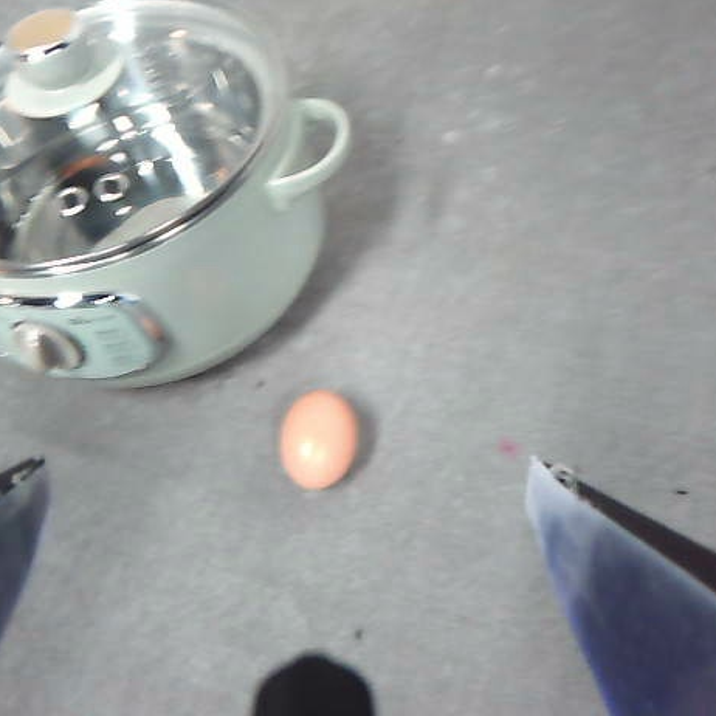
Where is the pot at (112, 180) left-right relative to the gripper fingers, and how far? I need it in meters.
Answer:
left 0.140 m
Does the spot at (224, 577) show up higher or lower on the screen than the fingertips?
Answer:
lower
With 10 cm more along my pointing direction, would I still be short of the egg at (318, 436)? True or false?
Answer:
true
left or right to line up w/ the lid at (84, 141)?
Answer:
left
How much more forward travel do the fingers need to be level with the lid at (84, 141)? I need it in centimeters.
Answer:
40.0 cm
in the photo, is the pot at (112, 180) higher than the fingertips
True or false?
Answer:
true
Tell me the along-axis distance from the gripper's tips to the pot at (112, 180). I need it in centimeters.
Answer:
40.4 cm
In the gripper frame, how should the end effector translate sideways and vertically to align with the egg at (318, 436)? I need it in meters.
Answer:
right 0.008 m / down 0.117 m
